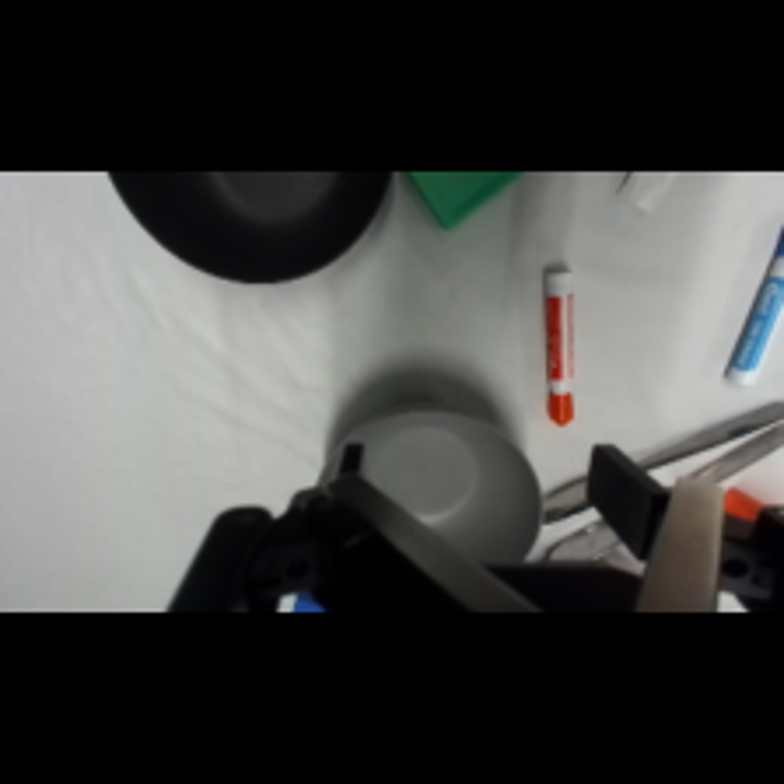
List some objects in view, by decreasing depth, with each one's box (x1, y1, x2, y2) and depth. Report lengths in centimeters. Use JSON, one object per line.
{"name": "metal tongs", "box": [546, 402, 784, 560], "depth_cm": 39.5}
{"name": "gray bowl", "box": [322, 410, 542, 567], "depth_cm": 38.5}
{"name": "blue marker", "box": [728, 234, 784, 388], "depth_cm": 32.0}
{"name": "red marker", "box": [546, 270, 574, 427], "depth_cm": 31.5}
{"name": "black bowl", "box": [108, 172, 392, 284], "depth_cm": 30.9}

